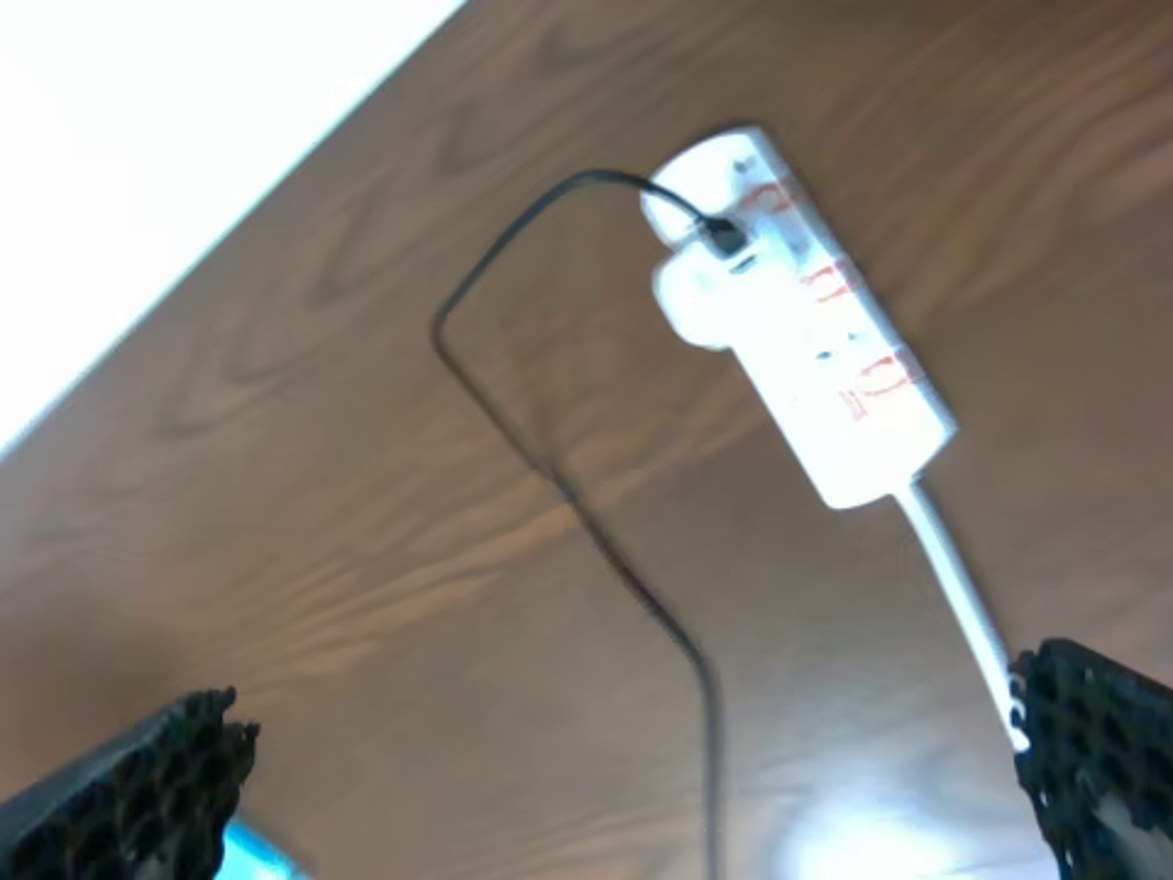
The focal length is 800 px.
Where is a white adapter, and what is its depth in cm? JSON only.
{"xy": [775, 304], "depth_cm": 38.6}
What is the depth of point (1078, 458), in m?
0.36
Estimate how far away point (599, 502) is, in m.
0.47
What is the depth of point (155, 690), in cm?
63.7
